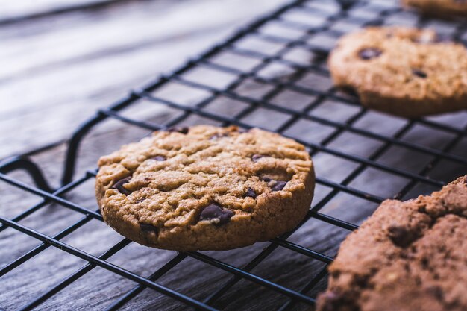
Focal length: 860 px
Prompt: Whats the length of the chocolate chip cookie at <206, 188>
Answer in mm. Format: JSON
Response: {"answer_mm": 65}

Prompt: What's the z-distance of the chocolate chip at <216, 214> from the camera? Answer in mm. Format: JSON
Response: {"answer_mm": 245}

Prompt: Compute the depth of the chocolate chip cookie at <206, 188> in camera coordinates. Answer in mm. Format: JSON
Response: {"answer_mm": 255}

